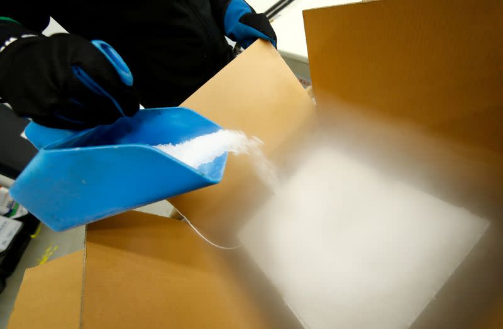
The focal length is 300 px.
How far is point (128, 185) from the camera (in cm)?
38.7
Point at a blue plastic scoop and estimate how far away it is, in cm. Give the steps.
Location: (112, 161)
Opposite edges: (10, 191), (219, 127)
Size in the image = √((219 - 10)² + (191 - 127)²) = 219 px
Real size ≈ 28.0 cm
Distance from the camera = focal length · real size / size in the image = 300 · 28.0 / 219 = 38.4 cm
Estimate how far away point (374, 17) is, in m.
0.488
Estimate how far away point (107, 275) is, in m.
0.416
